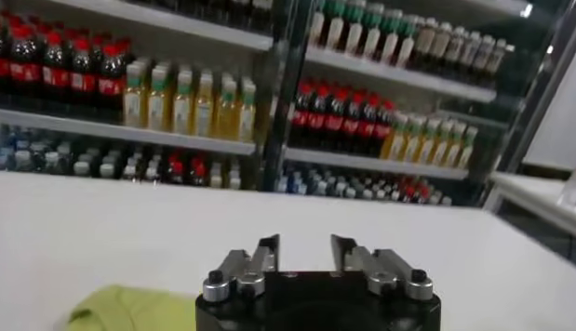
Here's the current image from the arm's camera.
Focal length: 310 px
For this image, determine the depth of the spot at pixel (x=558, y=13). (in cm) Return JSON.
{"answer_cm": 111.7}
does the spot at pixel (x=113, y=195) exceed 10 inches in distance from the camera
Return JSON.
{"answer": true}
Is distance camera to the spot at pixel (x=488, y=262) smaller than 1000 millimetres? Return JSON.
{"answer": true}
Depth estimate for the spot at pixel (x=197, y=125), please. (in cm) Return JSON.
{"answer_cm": 103.4}
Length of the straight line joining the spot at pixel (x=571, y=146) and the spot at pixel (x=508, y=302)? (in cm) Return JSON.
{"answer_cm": 264.7}
